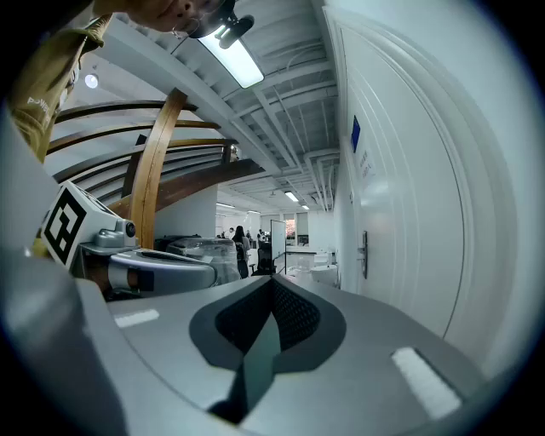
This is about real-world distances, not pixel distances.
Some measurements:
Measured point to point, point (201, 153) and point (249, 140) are 1.66 m apart.
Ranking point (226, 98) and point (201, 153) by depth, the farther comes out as point (201, 153).
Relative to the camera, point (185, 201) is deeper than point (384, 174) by 1.75 m.
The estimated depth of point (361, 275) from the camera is 0.85 m.
